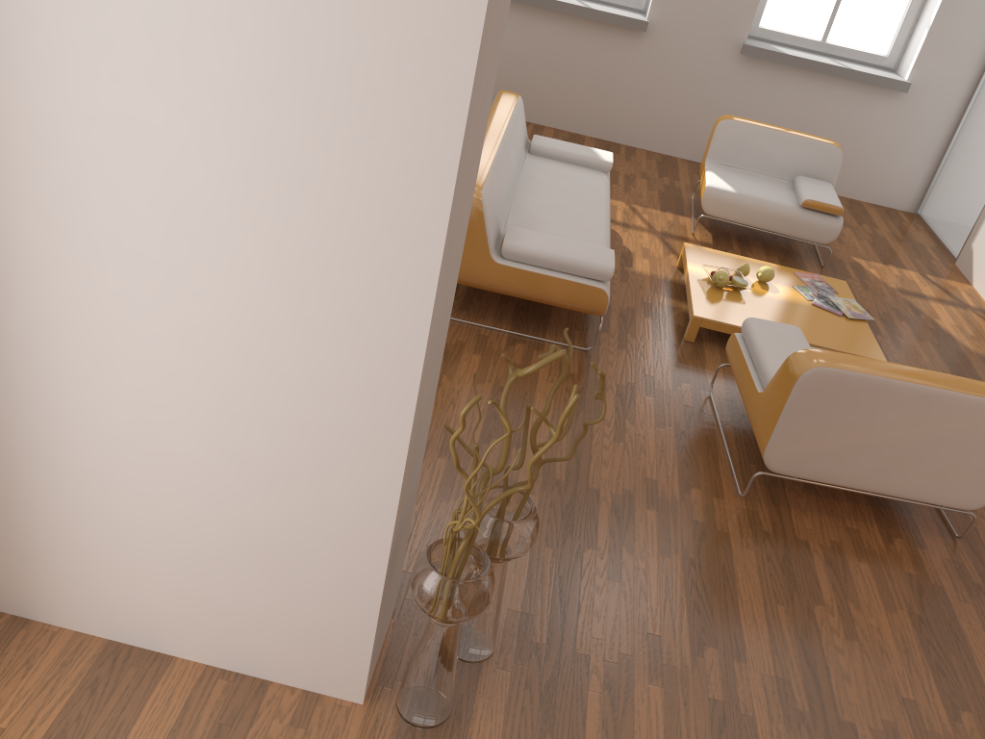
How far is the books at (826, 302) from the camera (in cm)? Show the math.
Edges: (812, 301), (843, 314)
Actual span ≈ 18.5 cm
Span in pixels = √((843 − 812)² + (314 − 301)²) = 34 px
Focal length ≈ 850 px
Distance = focal length × actual span / span in pixels = 850 × 18.5 / 34 = 462.5 cm
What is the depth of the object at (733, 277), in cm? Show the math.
Edges: (704, 271), (749, 269)
Actual span ≈ 24.7 cm
Span in pixels = √((749 − 704)² + (271 − 269)²) = 45 px
Distance = focal length × actual span / span in pixels = 850 × 24.7 / 45 = 466.6 cm
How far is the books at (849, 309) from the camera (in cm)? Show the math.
Edges: (830, 297), (874, 318)
Actual span ≈ 27.8 cm
Span in pixels = √((874 − 830)² + (318 − 297)²) = 49 px
Distance = focal length × actual span / span in pixels = 850 × 27.8 / 49 = 482.2 cm
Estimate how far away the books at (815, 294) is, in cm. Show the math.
Edges: (794, 285), (831, 296)
Actual span ≈ 22.0 cm
Span in pixels = √((831 − 794)² + (296 − 285)²) = 39 px
Distance = focal length × actual span / span in pixels = 850 × 22.0 / 39 = 479.5 cm
